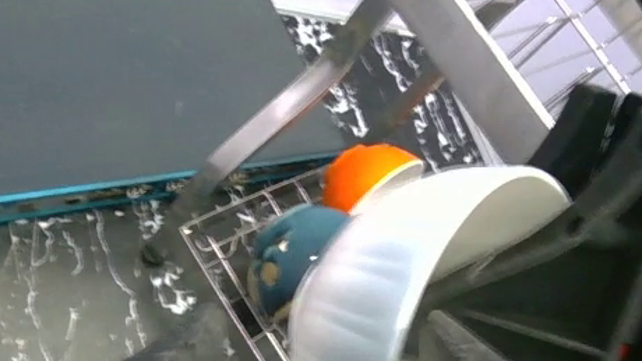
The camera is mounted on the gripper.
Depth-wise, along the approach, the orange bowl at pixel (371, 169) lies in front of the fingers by 33.5 centimeters.
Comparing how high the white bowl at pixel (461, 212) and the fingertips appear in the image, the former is higher.
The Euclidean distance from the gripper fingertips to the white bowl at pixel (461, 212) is 4.3 centimeters.
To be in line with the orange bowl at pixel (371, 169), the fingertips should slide 4.2 centimeters right.
